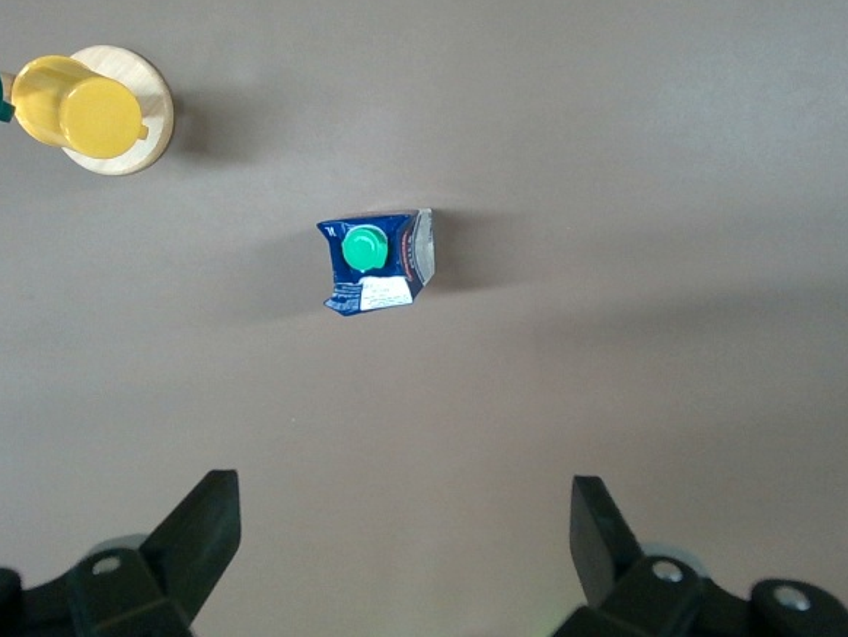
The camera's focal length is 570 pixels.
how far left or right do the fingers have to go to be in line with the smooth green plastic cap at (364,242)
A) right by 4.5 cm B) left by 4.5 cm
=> B
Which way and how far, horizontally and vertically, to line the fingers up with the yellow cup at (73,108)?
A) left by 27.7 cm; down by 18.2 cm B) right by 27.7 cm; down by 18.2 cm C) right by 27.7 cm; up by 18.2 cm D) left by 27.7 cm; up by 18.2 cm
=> D
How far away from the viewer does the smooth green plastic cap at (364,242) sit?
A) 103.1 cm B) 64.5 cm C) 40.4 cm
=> C
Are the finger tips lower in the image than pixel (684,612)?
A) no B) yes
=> A
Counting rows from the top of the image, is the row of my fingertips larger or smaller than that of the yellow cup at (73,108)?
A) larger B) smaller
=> A
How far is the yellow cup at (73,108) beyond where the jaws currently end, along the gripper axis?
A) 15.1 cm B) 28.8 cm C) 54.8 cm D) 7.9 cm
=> B
